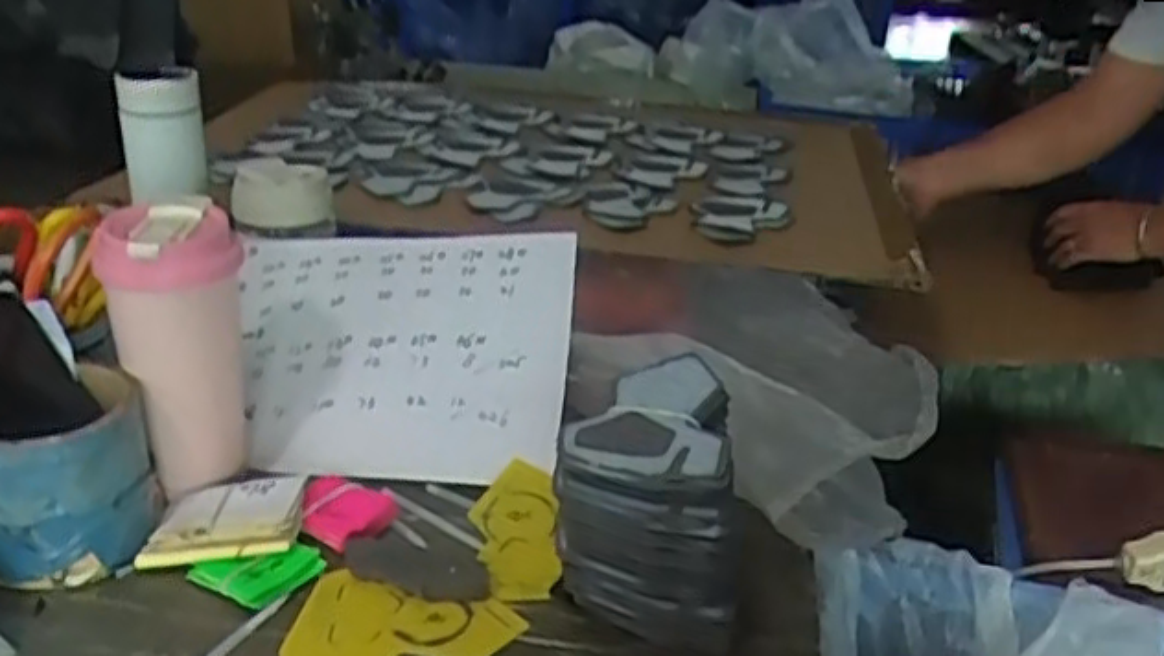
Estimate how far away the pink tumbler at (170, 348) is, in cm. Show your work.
Edge pixels: (151, 202), (230, 477)
True span ≈ 18.8 cm
Apparent span = √((230 − 151)² + (477 − 202)²) = 286 px
Focal length ≈ 1050 px
Distance = focal length × true span / apparent span = 1050 × 18.8 / 286 = 69.0 cm
